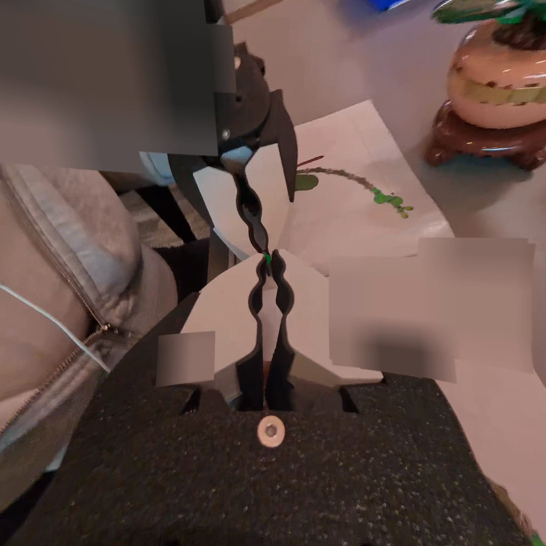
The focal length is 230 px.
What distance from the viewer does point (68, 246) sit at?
16.6cm

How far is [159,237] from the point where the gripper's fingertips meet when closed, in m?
1.33

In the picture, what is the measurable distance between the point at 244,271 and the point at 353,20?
457 mm

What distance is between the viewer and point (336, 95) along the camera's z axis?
276mm

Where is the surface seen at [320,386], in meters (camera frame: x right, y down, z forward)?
(0.014, 0.033, 0.065)

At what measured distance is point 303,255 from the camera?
197mm

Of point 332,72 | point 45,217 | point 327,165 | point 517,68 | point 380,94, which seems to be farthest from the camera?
point 332,72

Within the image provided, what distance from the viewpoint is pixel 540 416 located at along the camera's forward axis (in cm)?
11.8

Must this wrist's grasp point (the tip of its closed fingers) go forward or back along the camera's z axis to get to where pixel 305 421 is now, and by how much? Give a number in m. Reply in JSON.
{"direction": "back", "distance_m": 0.092}

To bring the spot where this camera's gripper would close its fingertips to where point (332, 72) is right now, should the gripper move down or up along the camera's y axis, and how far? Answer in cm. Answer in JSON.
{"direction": "up", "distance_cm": 25.0}

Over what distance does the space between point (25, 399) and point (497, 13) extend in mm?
355

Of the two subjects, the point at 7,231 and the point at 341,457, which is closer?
the point at 341,457

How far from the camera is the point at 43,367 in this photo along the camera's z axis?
0.15 meters

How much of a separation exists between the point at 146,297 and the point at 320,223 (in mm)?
197

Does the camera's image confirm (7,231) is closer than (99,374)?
Yes

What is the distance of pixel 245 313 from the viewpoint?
8.4 cm

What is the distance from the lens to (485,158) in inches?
7.38

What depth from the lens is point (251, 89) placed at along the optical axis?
148 millimetres

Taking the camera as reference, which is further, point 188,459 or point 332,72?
point 332,72

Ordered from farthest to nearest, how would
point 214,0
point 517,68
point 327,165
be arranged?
point 327,165
point 517,68
point 214,0

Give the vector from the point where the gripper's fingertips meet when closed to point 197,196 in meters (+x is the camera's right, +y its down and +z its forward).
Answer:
(-0.053, -0.045, 0.023)

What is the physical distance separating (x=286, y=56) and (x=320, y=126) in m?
0.19

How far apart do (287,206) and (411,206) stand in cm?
10.6

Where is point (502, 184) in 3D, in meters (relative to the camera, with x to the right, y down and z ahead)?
(0.175, -0.068, 0.175)

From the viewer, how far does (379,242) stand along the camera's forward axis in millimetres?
183

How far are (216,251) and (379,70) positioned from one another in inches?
11.40

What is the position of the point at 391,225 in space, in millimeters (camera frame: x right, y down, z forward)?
(96, -39, 186)
